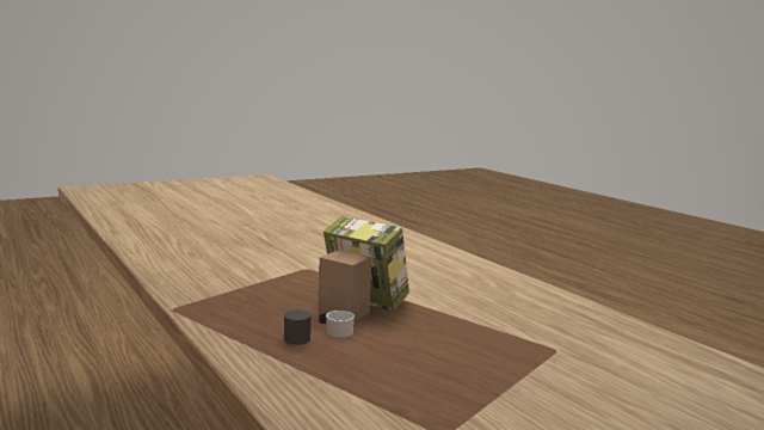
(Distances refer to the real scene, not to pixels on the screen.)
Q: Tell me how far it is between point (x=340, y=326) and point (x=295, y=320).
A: About 0.064 meters
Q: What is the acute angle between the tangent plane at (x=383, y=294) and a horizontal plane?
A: About 73 deg
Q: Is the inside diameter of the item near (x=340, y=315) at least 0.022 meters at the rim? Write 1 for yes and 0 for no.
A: 1
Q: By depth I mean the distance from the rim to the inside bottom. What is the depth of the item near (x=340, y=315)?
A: About 0.018 meters
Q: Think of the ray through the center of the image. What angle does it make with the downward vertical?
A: About 77 deg
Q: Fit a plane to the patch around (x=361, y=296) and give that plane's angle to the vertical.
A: About 0 deg
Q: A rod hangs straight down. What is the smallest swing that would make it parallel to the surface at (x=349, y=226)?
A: About 73 deg
